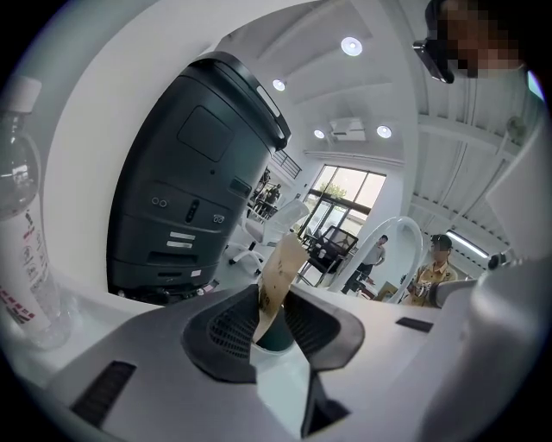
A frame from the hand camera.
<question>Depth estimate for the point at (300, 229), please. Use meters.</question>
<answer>5.85 m</answer>
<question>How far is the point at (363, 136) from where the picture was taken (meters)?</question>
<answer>3.90 m</answer>
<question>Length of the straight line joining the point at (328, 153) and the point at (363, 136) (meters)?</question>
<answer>1.80 m</answer>
